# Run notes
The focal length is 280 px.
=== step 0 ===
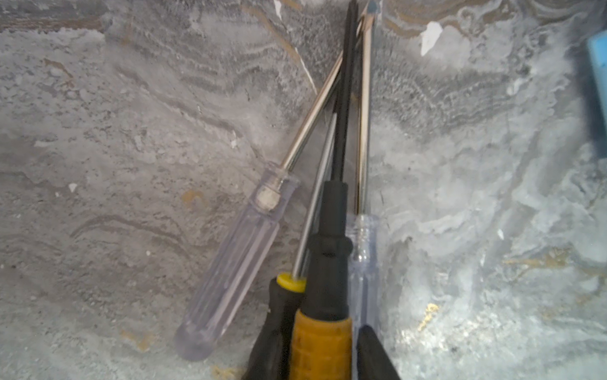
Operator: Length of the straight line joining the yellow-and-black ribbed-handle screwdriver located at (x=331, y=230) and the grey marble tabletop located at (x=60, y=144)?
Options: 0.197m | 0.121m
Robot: 0.121m
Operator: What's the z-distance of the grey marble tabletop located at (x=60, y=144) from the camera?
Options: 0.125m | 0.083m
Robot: 0.125m
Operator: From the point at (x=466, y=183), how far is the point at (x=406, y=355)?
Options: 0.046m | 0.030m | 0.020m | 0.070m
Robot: 0.070m
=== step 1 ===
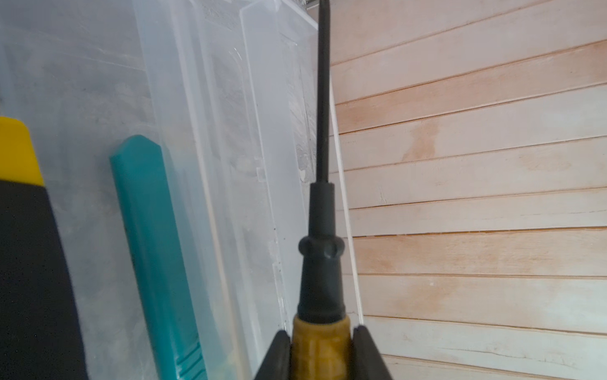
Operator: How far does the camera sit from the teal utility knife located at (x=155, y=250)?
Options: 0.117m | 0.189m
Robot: 0.117m
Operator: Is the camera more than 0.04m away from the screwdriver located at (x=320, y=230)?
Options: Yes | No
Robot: Yes
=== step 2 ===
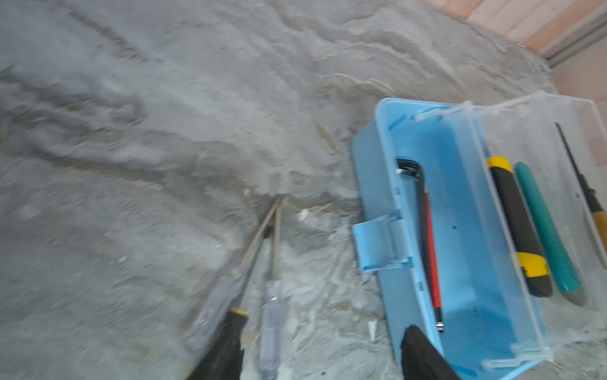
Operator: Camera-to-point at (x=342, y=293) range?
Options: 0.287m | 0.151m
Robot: 0.287m
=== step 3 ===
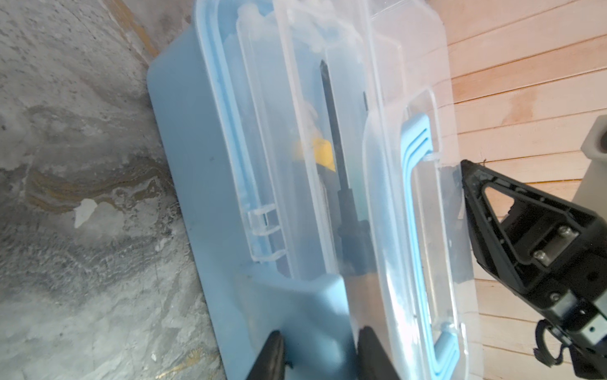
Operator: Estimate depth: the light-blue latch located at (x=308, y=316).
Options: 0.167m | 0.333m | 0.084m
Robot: 0.084m
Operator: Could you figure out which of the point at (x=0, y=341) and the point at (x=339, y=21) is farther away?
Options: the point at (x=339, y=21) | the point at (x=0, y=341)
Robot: the point at (x=0, y=341)
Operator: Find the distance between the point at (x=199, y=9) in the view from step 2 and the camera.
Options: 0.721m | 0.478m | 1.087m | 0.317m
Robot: 0.317m
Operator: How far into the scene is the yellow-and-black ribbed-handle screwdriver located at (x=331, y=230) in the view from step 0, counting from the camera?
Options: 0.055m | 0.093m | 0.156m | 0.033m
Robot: 0.093m
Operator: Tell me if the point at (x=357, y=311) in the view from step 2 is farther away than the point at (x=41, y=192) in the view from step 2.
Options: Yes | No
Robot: Yes
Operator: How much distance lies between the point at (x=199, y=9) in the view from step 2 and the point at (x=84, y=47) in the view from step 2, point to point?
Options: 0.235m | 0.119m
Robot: 0.119m
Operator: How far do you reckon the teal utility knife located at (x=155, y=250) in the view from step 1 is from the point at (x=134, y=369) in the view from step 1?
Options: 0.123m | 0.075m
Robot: 0.123m
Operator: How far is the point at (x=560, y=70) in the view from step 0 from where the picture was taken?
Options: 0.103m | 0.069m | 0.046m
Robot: 0.103m
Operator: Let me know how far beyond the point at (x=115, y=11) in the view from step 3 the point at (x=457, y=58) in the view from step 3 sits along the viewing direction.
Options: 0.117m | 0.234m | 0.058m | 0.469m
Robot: 0.469m
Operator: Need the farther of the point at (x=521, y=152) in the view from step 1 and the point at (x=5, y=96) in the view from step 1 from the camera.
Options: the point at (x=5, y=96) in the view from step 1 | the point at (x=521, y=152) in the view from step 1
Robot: the point at (x=521, y=152) in the view from step 1
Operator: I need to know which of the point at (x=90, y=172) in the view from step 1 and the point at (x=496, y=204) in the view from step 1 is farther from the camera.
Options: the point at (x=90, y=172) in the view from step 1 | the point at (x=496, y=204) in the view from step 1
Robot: the point at (x=496, y=204) in the view from step 1
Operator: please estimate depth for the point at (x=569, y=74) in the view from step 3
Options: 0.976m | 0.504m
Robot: 0.504m
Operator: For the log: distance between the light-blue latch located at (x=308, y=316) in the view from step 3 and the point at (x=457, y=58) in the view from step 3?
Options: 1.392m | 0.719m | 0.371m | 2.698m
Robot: 0.719m
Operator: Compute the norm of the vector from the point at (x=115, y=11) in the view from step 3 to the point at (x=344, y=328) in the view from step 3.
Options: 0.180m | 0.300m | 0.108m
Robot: 0.180m
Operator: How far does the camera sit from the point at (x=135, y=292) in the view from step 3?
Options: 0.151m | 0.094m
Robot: 0.151m
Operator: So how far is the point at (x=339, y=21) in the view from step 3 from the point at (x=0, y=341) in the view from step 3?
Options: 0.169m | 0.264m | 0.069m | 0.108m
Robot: 0.169m
